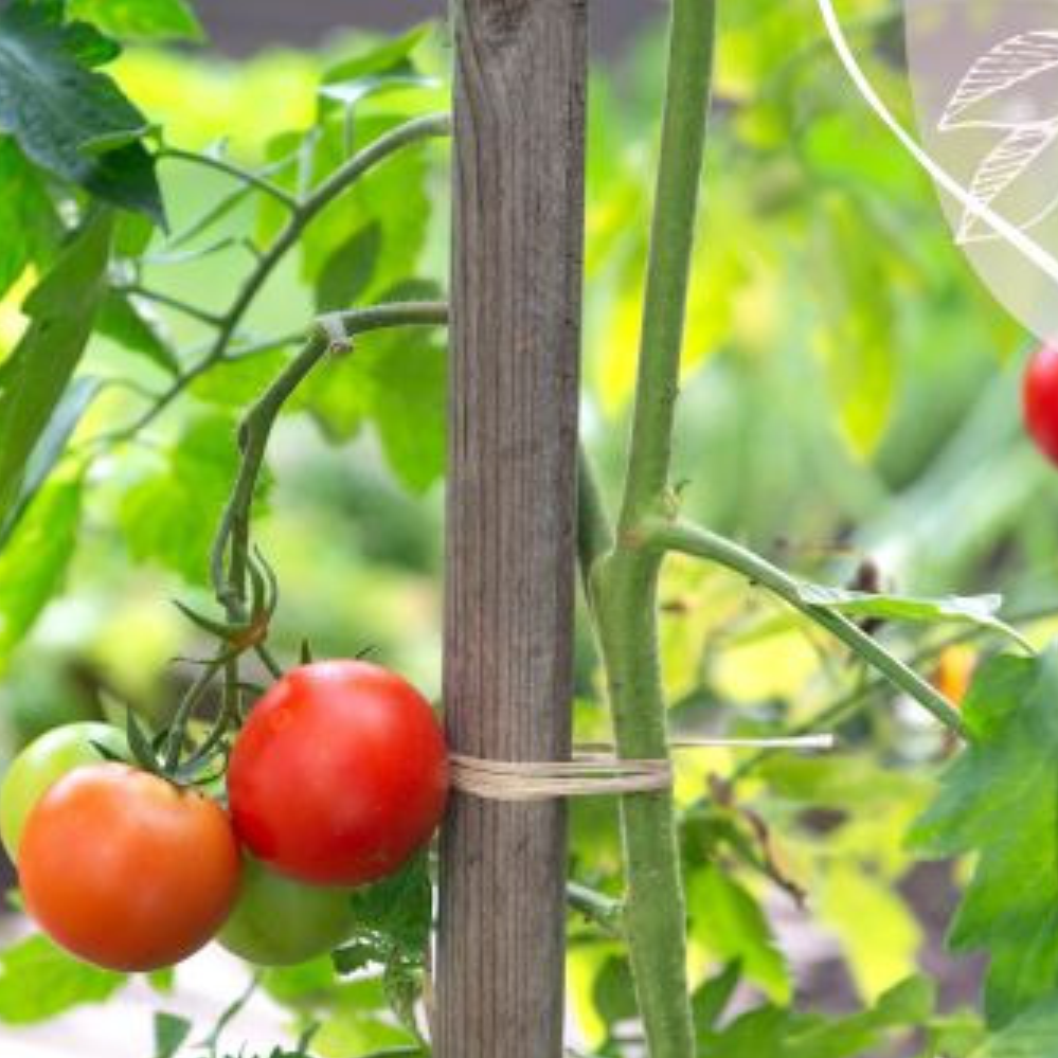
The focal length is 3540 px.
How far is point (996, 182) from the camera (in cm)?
91.1
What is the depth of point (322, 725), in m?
0.93
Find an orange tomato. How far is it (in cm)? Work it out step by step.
Location: (128, 868)
Edges: (23, 834), (233, 900)
Span in the image = sqrt((233 - 23)^2 + (900 - 834)^2) = 220 px
Actual span: about 5.9 cm
Depth = focal length * actual span / span in the image = 3540 * 5.9 / 220 = 94.9 cm
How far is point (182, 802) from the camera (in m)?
0.95
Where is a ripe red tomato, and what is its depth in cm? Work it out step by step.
Location: (338, 773)
Edges: (281, 872), (398, 678)
Span in the image = sqrt((398 - 281)^2 + (872 - 678)^2) = 227 px
Actual span: about 6.0 cm
Depth = focal length * actual span / span in the image = 3540 * 6.0 / 227 = 93.6 cm
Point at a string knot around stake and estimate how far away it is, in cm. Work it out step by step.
Location: (602, 770)
Edges: (452, 786), (834, 741)
Span in the image = sqrt((834 - 452)^2 + (786 - 741)^2) = 385 px
Actual span: about 10.4 cm
Depth = focal length * actual span / span in the image = 3540 * 10.4 / 385 = 95.6 cm
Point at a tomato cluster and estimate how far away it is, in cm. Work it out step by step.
Location: (239, 856)
Edges: (20, 888), (446, 764)
Span in the image = sqrt((446 - 20)^2 + (888 - 764)^2) = 444 px
Actual span: about 11.8 cm
Depth = focal length * actual span / span in the image = 3540 * 11.8 / 444 = 94.1 cm
